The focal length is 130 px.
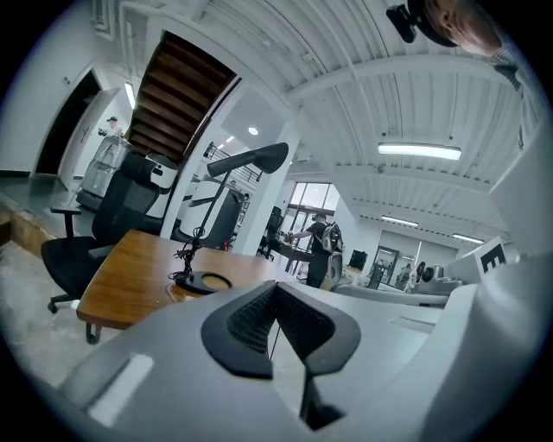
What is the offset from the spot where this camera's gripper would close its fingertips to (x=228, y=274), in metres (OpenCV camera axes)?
(-0.244, 0.219, 0.477)

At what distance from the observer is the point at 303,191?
292.07 inches

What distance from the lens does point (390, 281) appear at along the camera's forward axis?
428.5 cm

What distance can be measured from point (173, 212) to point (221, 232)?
69.1 cm

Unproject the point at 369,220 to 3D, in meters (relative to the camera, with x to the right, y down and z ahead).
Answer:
(4.218, 0.061, 5.249)

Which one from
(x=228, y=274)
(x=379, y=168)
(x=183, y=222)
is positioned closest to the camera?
(x=228, y=274)

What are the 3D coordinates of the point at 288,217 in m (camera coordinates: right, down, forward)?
(0.639, -0.073, 7.414)

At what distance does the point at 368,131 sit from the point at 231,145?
7.065m

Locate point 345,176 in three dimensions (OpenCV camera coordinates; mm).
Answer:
(1768, -1111, 3078)

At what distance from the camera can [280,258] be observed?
2.215 metres

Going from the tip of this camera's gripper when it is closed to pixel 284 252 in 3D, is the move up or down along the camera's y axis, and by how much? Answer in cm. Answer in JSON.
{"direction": "down", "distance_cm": 42.0}

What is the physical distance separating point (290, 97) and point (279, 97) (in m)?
0.161

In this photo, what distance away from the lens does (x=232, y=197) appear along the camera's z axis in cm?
173.5

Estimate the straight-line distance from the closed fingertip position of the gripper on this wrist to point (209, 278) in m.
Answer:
0.494

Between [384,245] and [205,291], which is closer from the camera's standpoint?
[205,291]

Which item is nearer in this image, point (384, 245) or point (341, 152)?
point (341, 152)

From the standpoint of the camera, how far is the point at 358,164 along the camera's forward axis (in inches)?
96.75

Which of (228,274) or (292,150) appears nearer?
(228,274)

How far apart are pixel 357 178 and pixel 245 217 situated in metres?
2.935

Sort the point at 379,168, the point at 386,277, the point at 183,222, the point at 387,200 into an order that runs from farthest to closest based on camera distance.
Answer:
1. the point at 386,277
2. the point at 387,200
3. the point at 379,168
4. the point at 183,222

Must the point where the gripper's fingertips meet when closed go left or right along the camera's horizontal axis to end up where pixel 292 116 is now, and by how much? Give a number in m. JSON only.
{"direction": "right", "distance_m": 0.223}

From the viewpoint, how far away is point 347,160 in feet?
8.154

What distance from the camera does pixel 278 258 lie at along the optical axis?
2236 mm

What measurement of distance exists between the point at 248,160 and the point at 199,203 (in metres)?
1.386

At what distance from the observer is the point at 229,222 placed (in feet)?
5.777

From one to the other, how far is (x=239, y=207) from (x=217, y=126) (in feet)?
3.578

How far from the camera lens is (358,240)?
17.536 ft
